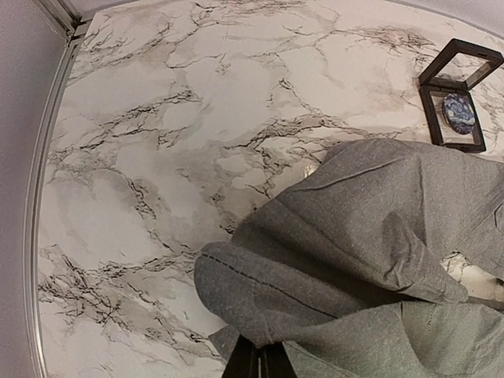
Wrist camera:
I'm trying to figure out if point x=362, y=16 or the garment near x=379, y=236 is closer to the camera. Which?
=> The garment near x=379, y=236, it seems.
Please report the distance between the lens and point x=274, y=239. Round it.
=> Maybe 19 cm.
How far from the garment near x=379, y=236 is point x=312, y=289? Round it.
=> Close to 6 cm.
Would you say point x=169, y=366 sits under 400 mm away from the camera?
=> yep
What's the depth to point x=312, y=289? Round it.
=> 16 cm, roughly.
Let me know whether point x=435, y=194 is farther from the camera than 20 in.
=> nope
